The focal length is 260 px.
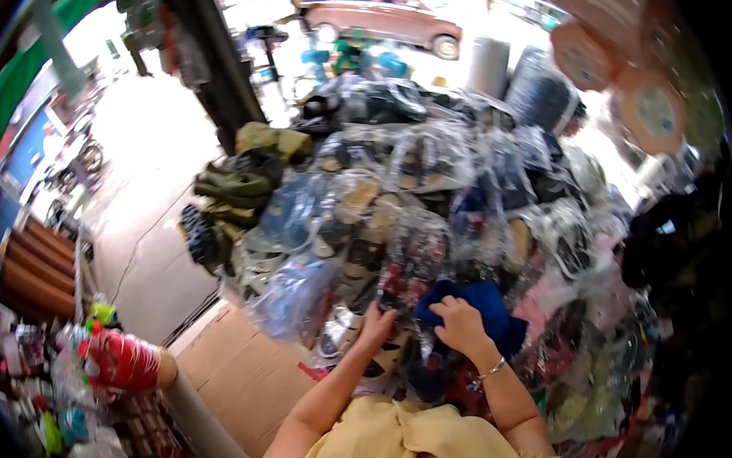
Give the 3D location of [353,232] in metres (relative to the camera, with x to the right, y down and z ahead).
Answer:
(-0.029, 0.009, 0.609)

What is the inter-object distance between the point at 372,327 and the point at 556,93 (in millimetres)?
1315

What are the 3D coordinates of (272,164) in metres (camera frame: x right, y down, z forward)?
(-0.285, -0.200, 0.730)

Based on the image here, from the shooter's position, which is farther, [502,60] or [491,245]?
[502,60]

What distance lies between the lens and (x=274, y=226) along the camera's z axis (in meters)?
0.66

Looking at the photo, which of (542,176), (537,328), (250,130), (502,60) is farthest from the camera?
(502,60)

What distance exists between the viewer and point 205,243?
60.4cm

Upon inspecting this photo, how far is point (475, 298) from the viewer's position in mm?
494

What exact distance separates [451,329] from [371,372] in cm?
20.5

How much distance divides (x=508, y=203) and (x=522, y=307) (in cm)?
26.2

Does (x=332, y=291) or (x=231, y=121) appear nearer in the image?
(x=332, y=291)

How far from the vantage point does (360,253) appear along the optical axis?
24.45 inches

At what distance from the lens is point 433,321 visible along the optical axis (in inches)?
18.39

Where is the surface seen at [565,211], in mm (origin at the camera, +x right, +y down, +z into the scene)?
(526, -46, 516)

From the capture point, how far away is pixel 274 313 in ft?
1.82

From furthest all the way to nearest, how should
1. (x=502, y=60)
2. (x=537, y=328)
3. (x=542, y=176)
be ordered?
1. (x=502, y=60)
2. (x=542, y=176)
3. (x=537, y=328)

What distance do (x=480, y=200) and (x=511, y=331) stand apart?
318 mm

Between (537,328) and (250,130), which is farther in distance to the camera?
(250,130)

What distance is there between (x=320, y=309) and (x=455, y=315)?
1.045 ft

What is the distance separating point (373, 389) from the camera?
50.2 cm

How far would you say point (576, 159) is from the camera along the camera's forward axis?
673 millimetres

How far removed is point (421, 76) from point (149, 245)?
276.7 cm

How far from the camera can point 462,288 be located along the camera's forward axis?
50.2 centimetres
